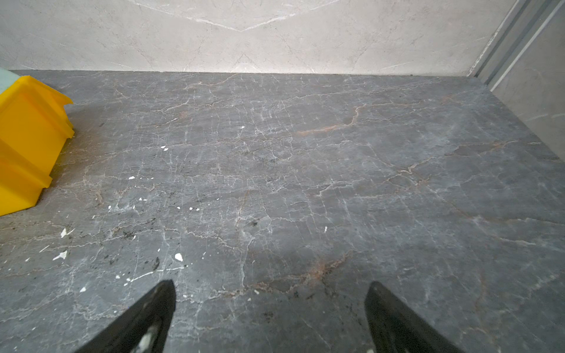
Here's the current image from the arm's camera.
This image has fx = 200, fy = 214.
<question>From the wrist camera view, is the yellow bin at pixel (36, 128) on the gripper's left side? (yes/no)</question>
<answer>yes</answer>
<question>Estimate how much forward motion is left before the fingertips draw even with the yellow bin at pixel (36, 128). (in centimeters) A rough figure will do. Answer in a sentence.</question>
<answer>Measured along the approach axis, the fingertips are short of the yellow bin at pixel (36, 128) by 17 centimeters.</answer>
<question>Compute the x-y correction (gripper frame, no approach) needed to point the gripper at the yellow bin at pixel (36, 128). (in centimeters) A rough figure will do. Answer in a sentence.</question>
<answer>To line the gripper up with the yellow bin at pixel (36, 128) in its own frame, it should move 28 centimeters to the left and 3 centimeters up.</answer>
